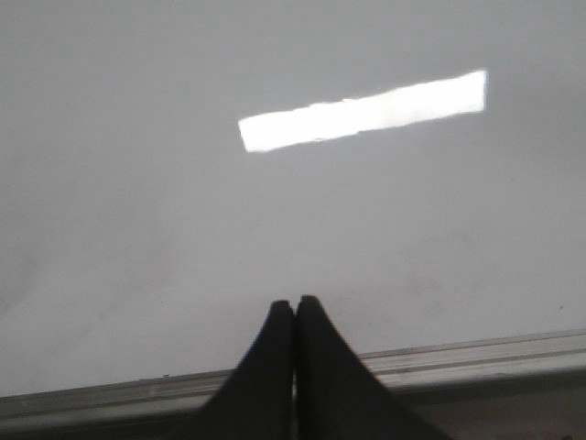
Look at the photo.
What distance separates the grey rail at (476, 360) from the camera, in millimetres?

The grey rail at (476, 360) appears at a camera distance of 227 millimetres.

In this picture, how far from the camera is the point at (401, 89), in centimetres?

The estimated depth of the point at (401, 89) from the camera is 27.8 centimetres.

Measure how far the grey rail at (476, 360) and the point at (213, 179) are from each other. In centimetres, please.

The distance from the grey rail at (476, 360) to the point at (213, 179) is 17.7 centimetres.

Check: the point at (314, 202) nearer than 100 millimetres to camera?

Nope

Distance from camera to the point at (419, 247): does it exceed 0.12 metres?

Yep

